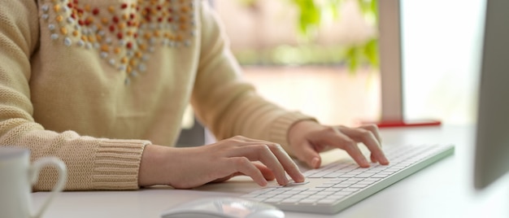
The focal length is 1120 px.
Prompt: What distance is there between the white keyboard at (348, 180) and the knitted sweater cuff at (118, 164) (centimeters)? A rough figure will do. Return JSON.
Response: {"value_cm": 30}

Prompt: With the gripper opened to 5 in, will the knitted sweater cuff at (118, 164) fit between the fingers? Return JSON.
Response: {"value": true}

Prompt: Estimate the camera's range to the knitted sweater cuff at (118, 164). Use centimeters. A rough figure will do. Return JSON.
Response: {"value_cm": 147}

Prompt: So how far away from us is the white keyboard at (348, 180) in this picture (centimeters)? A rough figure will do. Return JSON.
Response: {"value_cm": 144}

